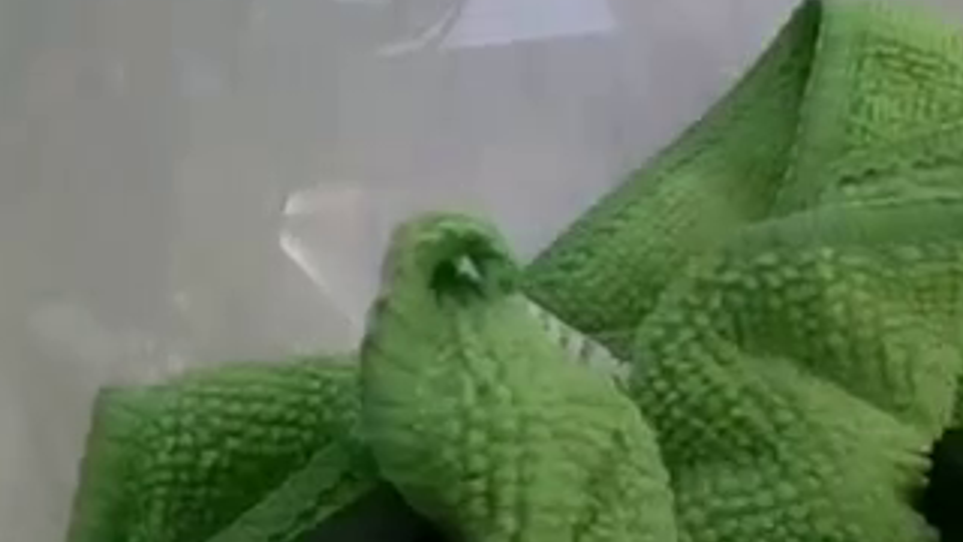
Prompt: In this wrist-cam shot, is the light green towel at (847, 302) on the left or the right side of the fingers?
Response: Right.

